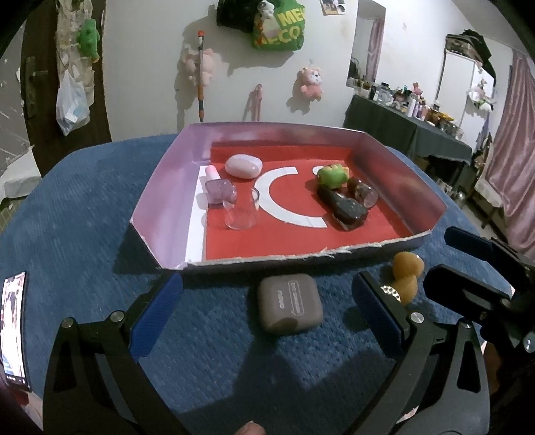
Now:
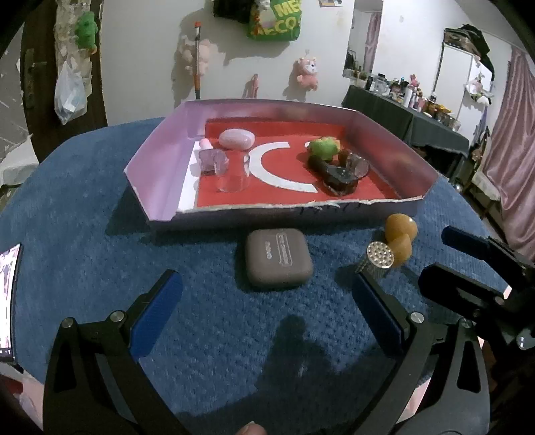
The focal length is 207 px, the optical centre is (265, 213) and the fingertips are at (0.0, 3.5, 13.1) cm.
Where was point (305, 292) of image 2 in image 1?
[315, 335]
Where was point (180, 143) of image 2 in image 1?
[185, 167]
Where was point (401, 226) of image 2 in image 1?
[409, 265]
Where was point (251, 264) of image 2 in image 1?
[264, 313]
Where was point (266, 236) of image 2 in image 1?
[278, 284]
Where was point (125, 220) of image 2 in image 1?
[132, 257]
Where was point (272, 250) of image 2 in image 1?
[284, 299]
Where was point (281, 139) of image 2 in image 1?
[289, 163]
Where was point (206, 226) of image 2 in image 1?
[217, 271]
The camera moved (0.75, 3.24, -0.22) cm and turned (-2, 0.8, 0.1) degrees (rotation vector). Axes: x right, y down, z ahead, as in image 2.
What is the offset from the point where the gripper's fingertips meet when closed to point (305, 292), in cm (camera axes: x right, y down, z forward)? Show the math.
Match in image 1: (315, 335)
Lens distortion: too large to triangulate
Depth by eye: about 14.7 cm
Right of the camera: about 3.0 cm
Down from the camera: about 5.9 cm
From the fingertips = (right, down, depth) - fingertips = (3.0, 5.9, 14.7) - (0.0, 3.5, 13.1) = (3.0, 2.4, 1.6) cm
Would closing now pinch that exact spot? no
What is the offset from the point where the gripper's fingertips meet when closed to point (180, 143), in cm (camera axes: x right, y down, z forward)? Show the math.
Match in image 1: (185, 167)
Lens distortion: too large to triangulate
Depth by eye: about 28.5 cm
Right of the camera: about -13.0 cm
Down from the camera: about -10.9 cm
From the fingertips = (right, down, depth) - fingertips = (-13.0, -10.9, 28.5) - (0.0, 3.5, 13.1) = (-13.0, -14.4, 15.4) cm
Would closing now pinch that exact spot? no
